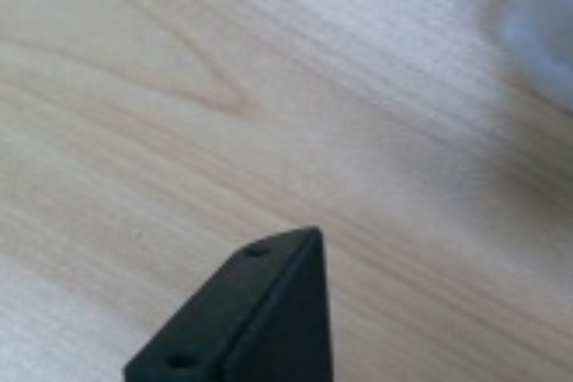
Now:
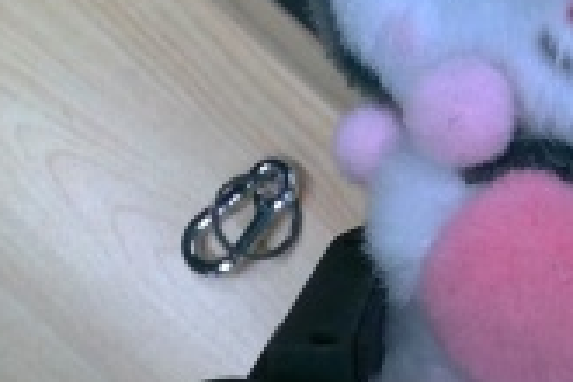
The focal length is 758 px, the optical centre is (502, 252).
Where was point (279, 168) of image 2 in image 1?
out of view
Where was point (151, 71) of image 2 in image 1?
out of view
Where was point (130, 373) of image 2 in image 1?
out of view
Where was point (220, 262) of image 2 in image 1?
out of view
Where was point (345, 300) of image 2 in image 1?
on the gripper
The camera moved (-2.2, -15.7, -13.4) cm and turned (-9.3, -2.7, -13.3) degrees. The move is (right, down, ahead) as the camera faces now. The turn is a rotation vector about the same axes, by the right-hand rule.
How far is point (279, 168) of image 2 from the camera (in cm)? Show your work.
In image 1: out of view, so can't triangulate
Estimated depth ≈ 25.5 cm
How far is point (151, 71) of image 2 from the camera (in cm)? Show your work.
In image 1: out of view, so can't triangulate
Estimated depth ≈ 26.2 cm
